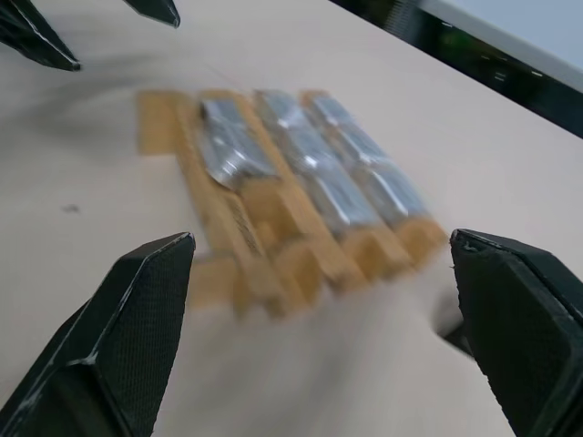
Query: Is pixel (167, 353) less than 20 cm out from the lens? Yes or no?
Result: Yes.
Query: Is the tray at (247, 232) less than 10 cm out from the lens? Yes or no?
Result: No.
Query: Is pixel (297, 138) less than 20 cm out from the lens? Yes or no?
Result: No.
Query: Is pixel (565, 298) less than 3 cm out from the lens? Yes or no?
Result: No.
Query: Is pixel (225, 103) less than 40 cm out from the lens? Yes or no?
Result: Yes.
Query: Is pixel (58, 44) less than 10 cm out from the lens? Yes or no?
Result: No.
